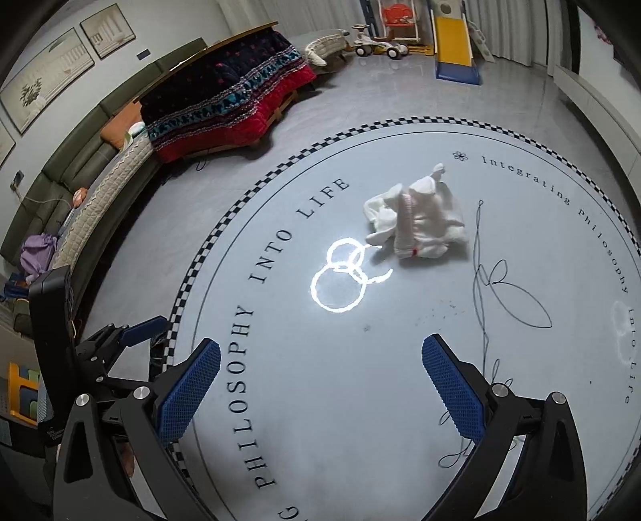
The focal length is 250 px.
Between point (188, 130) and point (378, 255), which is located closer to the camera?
point (378, 255)

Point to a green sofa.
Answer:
(76, 160)

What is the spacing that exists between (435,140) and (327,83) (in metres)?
1.802

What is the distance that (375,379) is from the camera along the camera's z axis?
0.646ft

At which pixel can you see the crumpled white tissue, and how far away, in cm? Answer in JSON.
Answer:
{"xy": [417, 219], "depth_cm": 22.2}

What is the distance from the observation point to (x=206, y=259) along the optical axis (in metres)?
0.323

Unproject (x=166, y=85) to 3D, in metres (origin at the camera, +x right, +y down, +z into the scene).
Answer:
(-0.826, -0.989, 0.850)

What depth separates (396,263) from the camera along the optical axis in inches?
9.66

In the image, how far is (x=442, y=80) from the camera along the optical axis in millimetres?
1256

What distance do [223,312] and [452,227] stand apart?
267 millimetres

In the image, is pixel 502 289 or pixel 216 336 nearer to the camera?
pixel 502 289

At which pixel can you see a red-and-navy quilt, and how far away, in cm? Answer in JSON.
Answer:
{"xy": [228, 108], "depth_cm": 93.5}

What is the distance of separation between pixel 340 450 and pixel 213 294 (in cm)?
23.0

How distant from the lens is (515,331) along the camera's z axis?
0.176 meters

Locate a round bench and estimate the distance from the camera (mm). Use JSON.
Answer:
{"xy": [361, 401], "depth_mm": 191}

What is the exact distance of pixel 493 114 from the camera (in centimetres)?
94.6

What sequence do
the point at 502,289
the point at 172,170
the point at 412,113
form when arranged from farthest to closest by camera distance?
1. the point at 172,170
2. the point at 412,113
3. the point at 502,289

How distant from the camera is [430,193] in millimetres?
212

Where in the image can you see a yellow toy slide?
[455, 44]

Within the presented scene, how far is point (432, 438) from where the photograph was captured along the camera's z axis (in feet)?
0.514

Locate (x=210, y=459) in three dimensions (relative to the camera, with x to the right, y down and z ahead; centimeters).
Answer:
(-11.8, 20.7, 18.8)

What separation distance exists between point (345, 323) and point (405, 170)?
222mm
